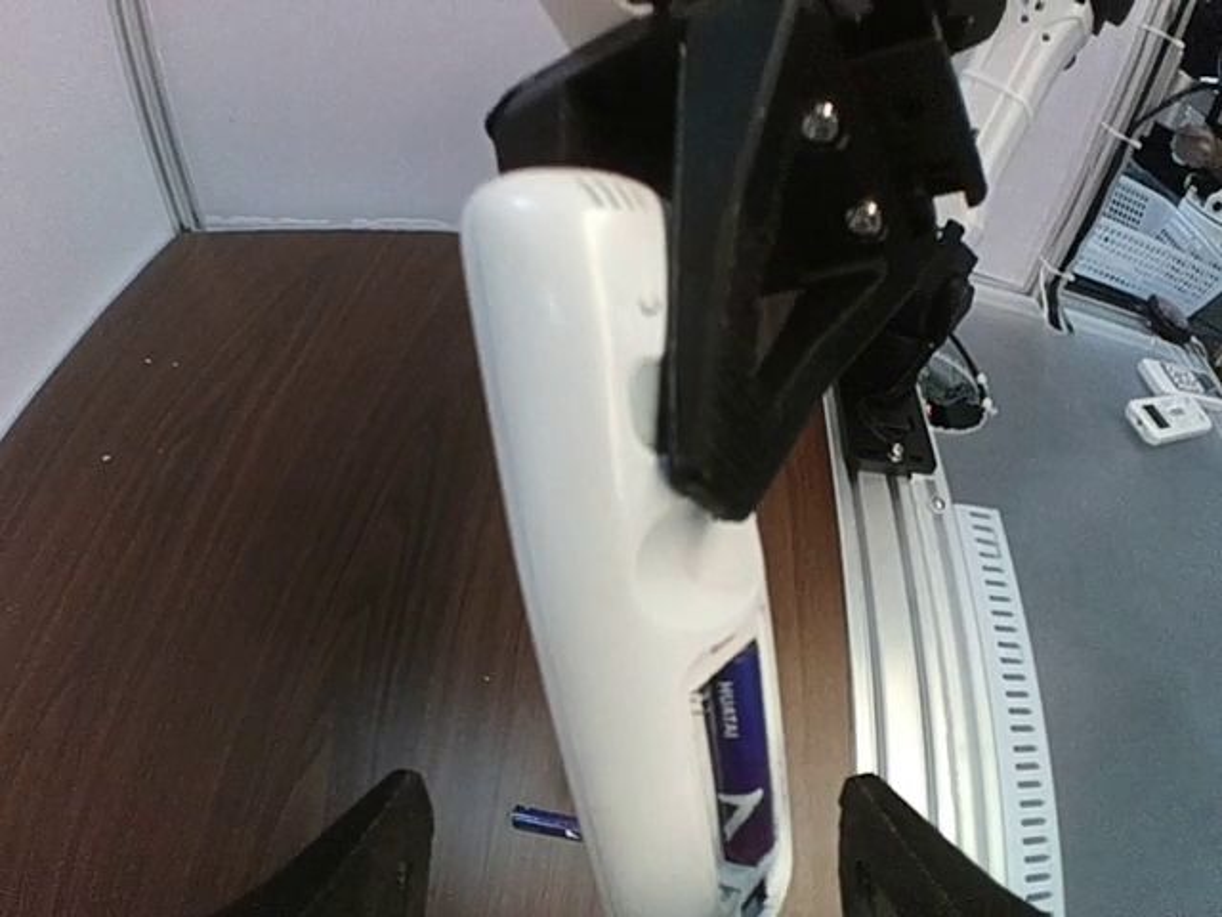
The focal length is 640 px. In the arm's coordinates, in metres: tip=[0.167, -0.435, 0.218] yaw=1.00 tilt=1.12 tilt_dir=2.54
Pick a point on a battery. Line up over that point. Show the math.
Battery: pixel (736, 725)
Spot straight below the gripper: (634, 811)
Gap right in the picture ≈ 0.015 m
Gap up in the picture ≈ 0.013 m
Picture right, in the arm's axes = (cos(yaw), sin(yaw)) = (cos(1.00), sin(1.00)) = (0.540, 0.841)
Picture up, in the arm's axes = (-sin(yaw), cos(yaw)) = (-0.841, 0.540)
Move = gap right · picture right + gap up · picture up = 0.015 · (0.540, 0.841) + 0.013 · (-0.841, 0.540) = (-0.003, 0.020) m
Target = tip + move = (0.167, -0.435) + (-0.003, 0.020) = (0.164, -0.415) m
Length of the move = √((-0.003)² + 0.020²) = 0.02022 m
Lined up already (within 0.02 m)? 0.02022 ≥ 0.02, so no
